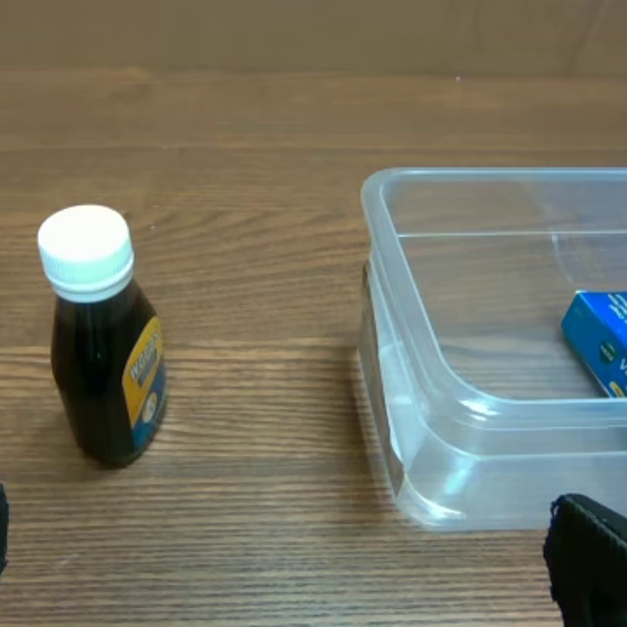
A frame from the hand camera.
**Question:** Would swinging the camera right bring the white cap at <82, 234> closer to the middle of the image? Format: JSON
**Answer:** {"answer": "no"}

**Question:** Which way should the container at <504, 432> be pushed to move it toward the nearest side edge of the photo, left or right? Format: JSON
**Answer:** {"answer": "right"}

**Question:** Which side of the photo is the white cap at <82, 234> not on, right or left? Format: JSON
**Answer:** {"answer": "right"}

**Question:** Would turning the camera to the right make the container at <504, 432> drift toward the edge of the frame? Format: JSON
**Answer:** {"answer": "no"}

